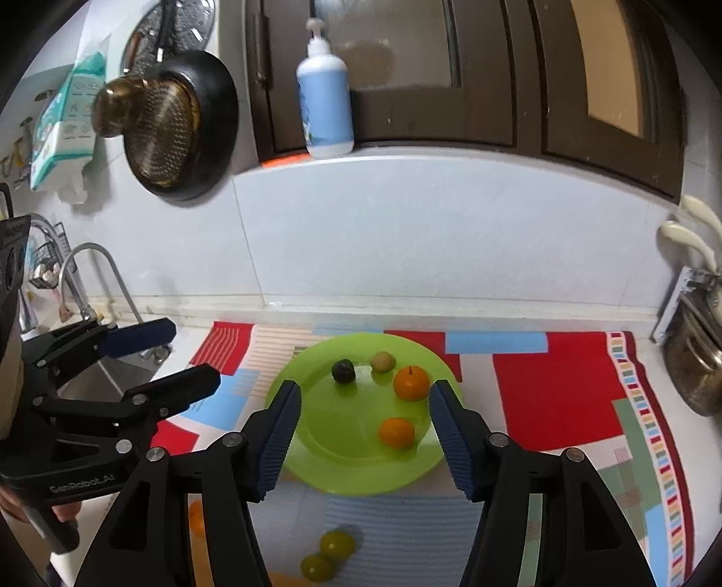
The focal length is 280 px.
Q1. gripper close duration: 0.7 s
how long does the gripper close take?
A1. 0.7 s

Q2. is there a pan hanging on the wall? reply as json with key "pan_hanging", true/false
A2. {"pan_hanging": true}

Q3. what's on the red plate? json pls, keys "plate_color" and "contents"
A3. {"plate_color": "green, not red", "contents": ["two orange fruits", "one dark round fruit", "one pale brownish-green round fruit"]}

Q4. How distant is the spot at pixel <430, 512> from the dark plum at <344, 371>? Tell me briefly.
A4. It comes to 7.3 inches.

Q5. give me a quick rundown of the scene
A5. A kitchen counter with a colorful patchwork cloth, and a plate on it holding a few small round fruits. Black gripper fingers reach in from the bottom, with more fruit lying on the cloth near them. Behind are a tiled wall, a hanging pan, a pump bottle on a ledge and dark cabinet doors, with a sink at left and a metal pot at right.

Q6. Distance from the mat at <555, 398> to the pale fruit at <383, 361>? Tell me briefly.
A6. approx 9.0 inches

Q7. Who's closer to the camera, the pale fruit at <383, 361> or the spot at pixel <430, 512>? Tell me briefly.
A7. The spot at pixel <430, 512> is in front.

